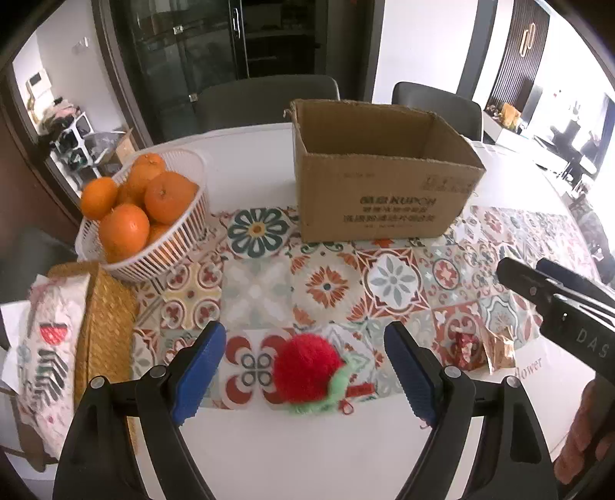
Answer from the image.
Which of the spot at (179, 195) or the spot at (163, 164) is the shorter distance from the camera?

the spot at (179, 195)

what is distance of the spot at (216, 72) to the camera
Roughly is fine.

100 centimetres

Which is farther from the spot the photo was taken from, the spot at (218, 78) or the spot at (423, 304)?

the spot at (218, 78)

